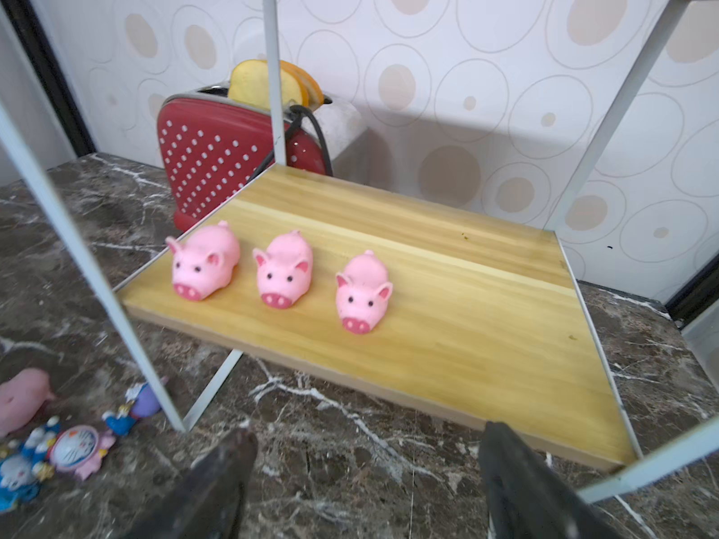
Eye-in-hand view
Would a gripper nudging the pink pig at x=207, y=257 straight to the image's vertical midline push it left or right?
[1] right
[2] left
[1]
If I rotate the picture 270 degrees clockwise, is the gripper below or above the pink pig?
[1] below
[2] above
[2]
